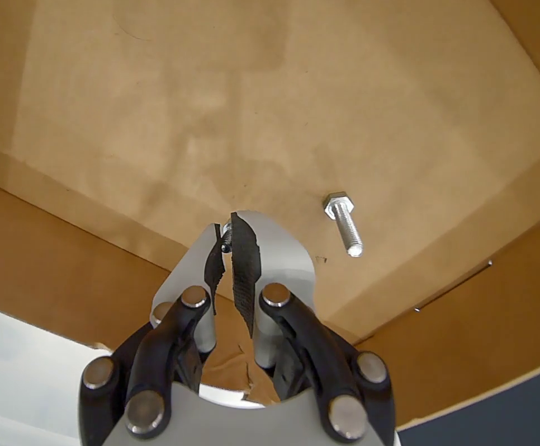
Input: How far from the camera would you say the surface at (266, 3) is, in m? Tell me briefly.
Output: The distance between the lens and the surface at (266, 3) is 0.100 meters.
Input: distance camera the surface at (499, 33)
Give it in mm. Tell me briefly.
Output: The camera sees the surface at (499, 33) at a depth of 107 millimeters.
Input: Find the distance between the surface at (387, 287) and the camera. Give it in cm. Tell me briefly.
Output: The surface at (387, 287) appears at a camera distance of 18.5 centimeters.
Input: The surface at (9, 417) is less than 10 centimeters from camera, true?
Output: no
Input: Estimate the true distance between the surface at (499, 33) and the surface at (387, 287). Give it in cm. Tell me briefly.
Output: Measured in 3D, the distance from the surface at (499, 33) to the surface at (387, 287) is 14.4 centimeters.
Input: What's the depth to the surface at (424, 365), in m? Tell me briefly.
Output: Looking through the camera, the surface at (424, 365) is about 0.171 meters away.
